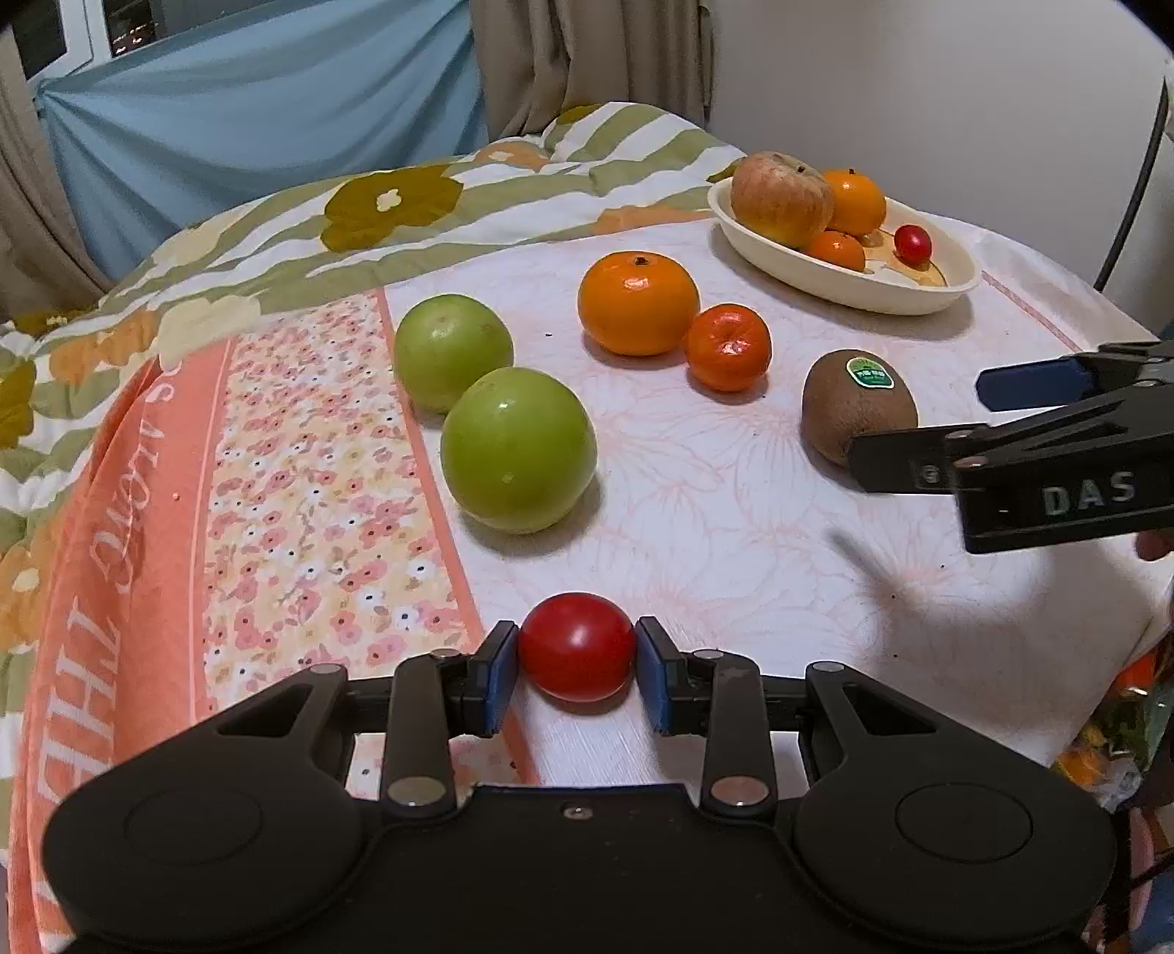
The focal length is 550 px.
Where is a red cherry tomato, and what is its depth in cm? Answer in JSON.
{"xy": [577, 646], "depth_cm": 13.6}
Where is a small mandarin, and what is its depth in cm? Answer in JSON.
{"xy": [728, 347], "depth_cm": 22.0}
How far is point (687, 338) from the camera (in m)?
0.23
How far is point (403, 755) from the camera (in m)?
0.07
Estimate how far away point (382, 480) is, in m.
0.22
